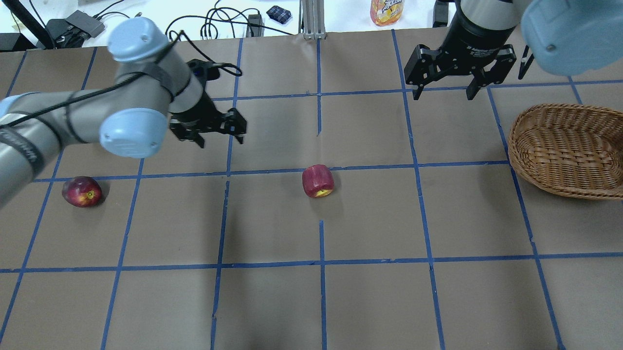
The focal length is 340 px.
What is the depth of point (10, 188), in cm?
37.8
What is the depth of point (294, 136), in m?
0.932
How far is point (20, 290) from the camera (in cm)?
79.8
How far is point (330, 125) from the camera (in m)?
0.938
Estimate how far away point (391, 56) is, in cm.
102.3
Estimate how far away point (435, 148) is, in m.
0.893
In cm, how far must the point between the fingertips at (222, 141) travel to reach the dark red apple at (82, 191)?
37.7
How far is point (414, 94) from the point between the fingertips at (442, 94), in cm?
5.2
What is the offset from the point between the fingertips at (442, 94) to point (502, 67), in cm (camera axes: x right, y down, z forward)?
5.8, -2.1, -8.1
